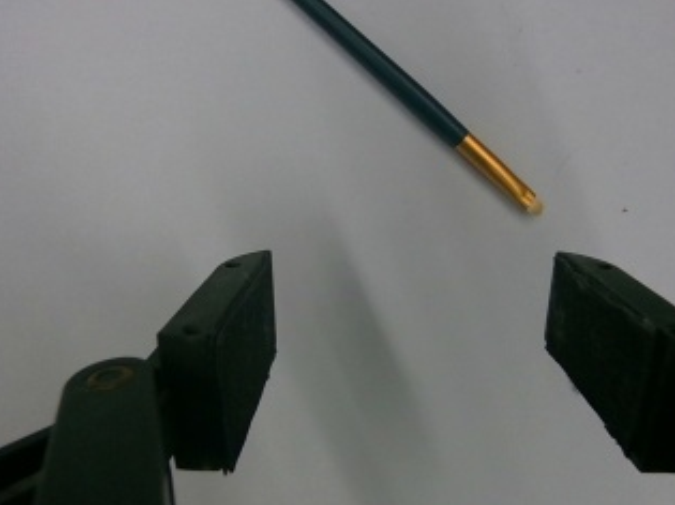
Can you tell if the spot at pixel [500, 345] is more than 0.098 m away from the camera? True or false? True.
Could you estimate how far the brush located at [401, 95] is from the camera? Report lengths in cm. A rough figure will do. The camera is 15 cm from the brush located at [401, 95].
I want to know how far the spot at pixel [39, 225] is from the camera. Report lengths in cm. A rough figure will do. 14 cm.
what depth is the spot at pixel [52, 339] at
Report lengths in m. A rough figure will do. Estimated at 0.14 m.
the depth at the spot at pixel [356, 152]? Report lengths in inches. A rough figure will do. Maybe 6 in.
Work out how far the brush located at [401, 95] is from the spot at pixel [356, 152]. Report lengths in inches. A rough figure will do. Looks like 1 in.
